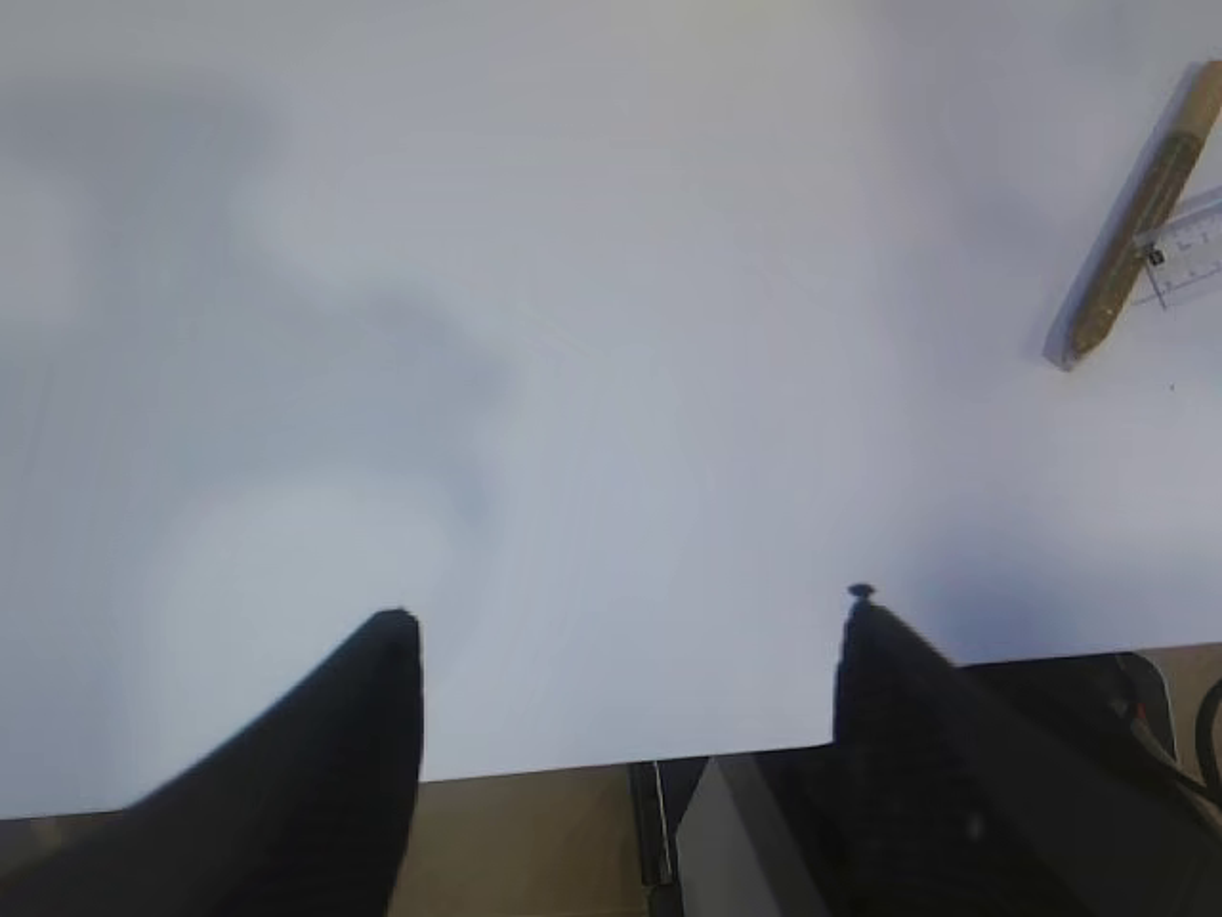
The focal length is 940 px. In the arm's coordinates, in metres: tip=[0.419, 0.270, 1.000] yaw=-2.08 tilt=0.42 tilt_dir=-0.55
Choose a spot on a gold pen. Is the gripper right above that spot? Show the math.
Gold pen: at (1135, 220)
Going straight down, the gripper lands at: (607, 544)
Gap right in the picture ≈ 0.197 m
Gap up in the picture ≈ 0.123 m
Picture right, in the arm's axes = (cos(yaw), sin(yaw)) = (cos(-2.08), sin(-2.08)) = (-0.487, -0.873)
Picture up, in the arm's axes = (-sin(yaw), cos(yaw)) = (0.873, -0.487)
Move = gap right × picture right + gap up × picture up = 0.197 × (-0.487, -0.873) + 0.123 × (0.873, -0.487) = (0.011, -0.232) m
New position = tip + move = (0.419, 0.270) + (0.011, -0.232) = (0.430, 0.038) m
Length of the move = √(0.011² + (-0.232)²) = 0.232 m
Lined up (within 0.02 m)? 0.232 ≥ 0.02, so no
